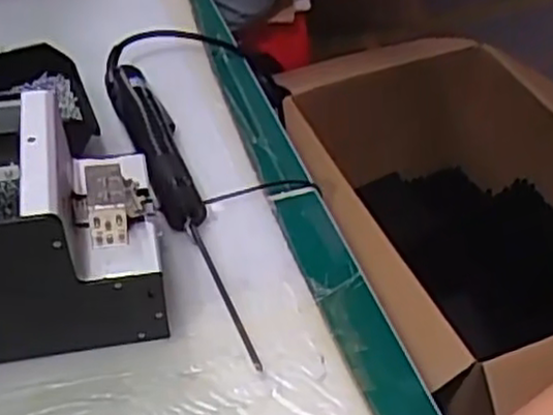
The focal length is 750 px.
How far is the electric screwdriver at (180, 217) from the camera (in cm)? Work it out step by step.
Edges: (120, 66), (259, 371)
Actual span across the line of sight ≈ 27.9 cm
Span in pixels = sqrt((259 - 120)^2 + (371 - 66)^2) = 335 px
Distance from the camera = focal length * actual span / span in pixels = 750 * 27.9 / 335 = 62.5 cm
